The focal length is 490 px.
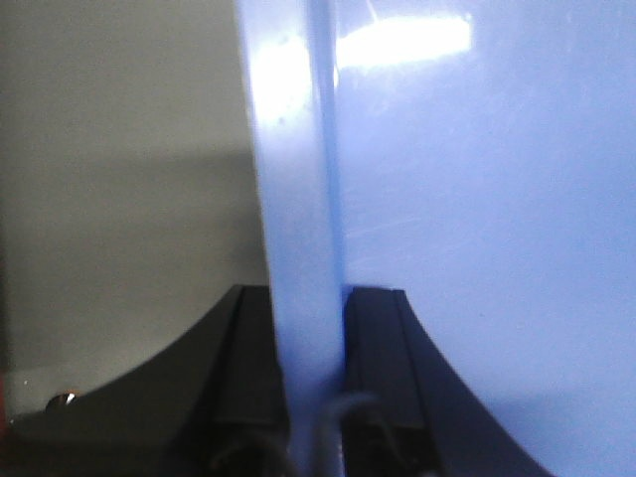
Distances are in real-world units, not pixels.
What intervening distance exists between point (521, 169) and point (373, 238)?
45mm

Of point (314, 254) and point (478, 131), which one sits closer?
point (314, 254)

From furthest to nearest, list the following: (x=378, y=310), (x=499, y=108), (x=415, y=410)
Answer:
1. (x=499, y=108)
2. (x=378, y=310)
3. (x=415, y=410)

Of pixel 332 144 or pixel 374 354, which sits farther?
pixel 332 144

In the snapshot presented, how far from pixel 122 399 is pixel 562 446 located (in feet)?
0.496

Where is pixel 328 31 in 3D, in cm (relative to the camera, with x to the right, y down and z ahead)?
(0.6, -5.0, 13.3)

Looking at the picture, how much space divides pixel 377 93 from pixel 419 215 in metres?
0.036

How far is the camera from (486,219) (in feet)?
0.460

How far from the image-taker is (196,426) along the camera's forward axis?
0.211 ft

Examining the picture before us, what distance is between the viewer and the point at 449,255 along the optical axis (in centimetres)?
14.3

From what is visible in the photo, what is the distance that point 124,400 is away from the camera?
6.7 cm

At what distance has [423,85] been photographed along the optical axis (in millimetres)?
130

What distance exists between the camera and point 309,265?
0.287 ft

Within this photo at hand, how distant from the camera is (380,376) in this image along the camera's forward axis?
0.079m

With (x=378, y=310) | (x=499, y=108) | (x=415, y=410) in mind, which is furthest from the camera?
(x=499, y=108)

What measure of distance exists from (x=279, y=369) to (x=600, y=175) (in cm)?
11.3

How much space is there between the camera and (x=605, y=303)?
0.496 feet

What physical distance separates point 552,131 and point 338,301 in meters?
0.087

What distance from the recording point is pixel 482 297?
0.147 metres

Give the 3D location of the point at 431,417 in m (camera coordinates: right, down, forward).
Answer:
(0.018, 0.028, 0.069)

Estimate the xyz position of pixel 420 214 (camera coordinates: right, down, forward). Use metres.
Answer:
(0.033, -0.001, 0.140)

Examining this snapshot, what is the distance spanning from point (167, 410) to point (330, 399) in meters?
0.034

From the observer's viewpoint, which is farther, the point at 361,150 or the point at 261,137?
the point at 361,150
